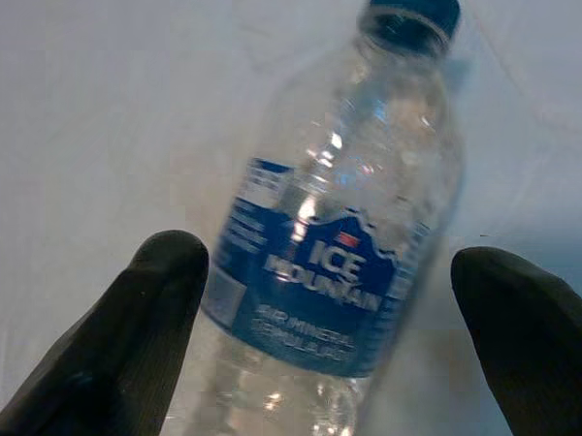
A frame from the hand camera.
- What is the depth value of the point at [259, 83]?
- 0.187 m
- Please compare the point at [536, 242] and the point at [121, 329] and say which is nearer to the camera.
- The point at [121, 329]
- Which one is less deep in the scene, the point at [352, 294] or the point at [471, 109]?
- The point at [352, 294]
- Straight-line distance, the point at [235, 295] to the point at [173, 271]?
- 0.032 m
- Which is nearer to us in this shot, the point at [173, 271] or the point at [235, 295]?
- The point at [173, 271]
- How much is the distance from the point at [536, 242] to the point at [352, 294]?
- 0.060 m
